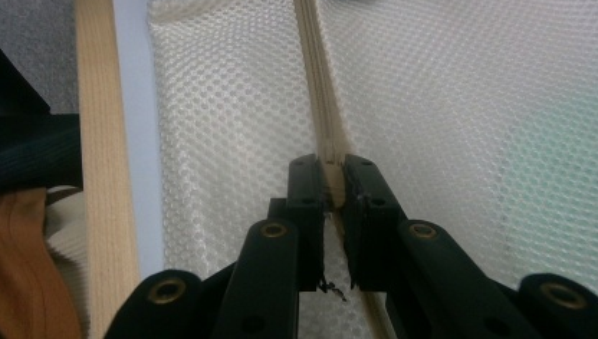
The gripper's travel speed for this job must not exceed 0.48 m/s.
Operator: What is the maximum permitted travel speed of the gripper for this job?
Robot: 0.48 m/s
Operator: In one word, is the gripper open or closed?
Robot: Closed
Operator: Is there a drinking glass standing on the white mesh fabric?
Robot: No, there is no drinking glass on the mesh fabric.
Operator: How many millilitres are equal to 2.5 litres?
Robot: 2,500 millilitres
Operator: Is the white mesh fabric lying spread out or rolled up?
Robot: Spread out
Operator: What distance separates the point at (216, 313) from the camera (centimeters)? Round it. Tell me briefly.
Robot: 6 cm.
